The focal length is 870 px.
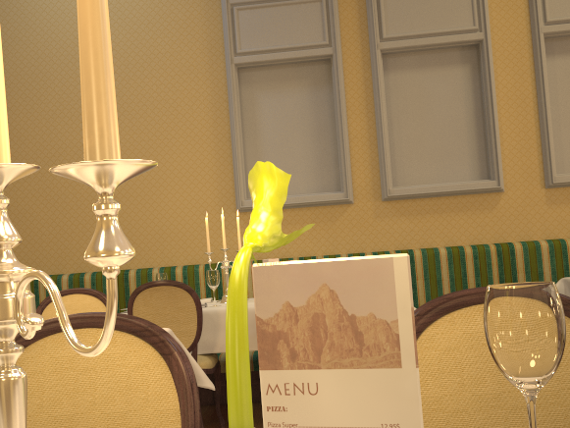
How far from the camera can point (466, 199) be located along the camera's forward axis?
712cm

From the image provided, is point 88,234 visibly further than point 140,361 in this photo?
Yes

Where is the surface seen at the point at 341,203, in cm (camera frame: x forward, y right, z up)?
(713, 46, 8)

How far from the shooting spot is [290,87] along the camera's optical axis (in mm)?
7277

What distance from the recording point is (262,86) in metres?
7.28

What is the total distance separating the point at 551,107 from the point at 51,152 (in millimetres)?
4115

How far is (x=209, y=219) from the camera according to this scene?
7176mm

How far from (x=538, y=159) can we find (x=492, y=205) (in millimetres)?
510

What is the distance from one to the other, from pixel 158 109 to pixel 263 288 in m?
6.74

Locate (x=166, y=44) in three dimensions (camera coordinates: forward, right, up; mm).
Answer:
(7256, -997, 1421)

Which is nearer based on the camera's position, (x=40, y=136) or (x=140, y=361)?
(x=140, y=361)

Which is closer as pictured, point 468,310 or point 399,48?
point 468,310

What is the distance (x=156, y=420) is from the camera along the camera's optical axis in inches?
62.5

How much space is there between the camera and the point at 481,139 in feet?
23.6

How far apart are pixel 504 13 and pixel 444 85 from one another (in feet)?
2.39

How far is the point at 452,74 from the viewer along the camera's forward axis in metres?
7.24

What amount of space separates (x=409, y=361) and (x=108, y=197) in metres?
0.23

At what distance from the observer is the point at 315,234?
714 centimetres

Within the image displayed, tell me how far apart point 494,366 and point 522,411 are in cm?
9

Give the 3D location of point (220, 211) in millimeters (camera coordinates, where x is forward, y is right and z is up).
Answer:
(7175, -537, 20)

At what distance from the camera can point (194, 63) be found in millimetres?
7244
